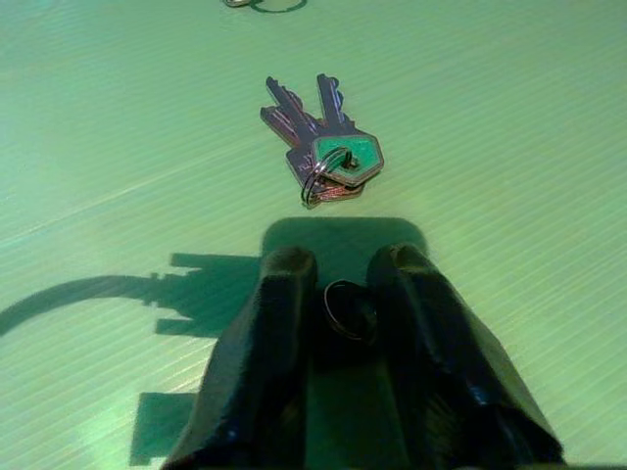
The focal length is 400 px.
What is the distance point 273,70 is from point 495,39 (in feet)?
0.311

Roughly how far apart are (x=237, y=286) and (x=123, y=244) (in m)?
0.037

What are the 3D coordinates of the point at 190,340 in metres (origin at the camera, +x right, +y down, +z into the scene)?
(-0.033, 0.029, 0.105)

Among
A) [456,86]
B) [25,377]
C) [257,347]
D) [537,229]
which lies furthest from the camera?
[456,86]

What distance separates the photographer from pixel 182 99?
0.143m

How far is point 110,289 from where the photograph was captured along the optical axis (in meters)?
0.111

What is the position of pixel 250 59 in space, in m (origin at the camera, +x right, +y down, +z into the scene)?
(-0.024, -0.067, 0.152)

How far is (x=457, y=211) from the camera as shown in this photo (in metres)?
0.128

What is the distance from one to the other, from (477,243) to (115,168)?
119 millimetres

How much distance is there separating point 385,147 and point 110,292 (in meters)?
0.098

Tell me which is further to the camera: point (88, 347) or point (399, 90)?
point (399, 90)

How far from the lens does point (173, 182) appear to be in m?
0.128

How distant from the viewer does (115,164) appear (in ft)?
0.427

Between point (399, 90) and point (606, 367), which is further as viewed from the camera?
point (399, 90)

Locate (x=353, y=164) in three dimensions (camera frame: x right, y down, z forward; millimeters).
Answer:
(12, -20, 120)

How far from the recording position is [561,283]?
0.119 m

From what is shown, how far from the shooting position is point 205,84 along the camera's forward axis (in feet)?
0.480

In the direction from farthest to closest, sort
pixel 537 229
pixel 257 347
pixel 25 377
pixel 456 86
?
pixel 456 86 > pixel 537 229 > pixel 25 377 > pixel 257 347

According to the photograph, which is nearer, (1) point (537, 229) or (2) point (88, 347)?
(2) point (88, 347)

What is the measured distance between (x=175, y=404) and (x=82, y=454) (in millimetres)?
23

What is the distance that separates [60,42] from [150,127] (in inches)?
2.28

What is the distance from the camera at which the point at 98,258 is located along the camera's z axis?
0.115 metres

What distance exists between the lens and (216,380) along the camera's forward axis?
0.064 m
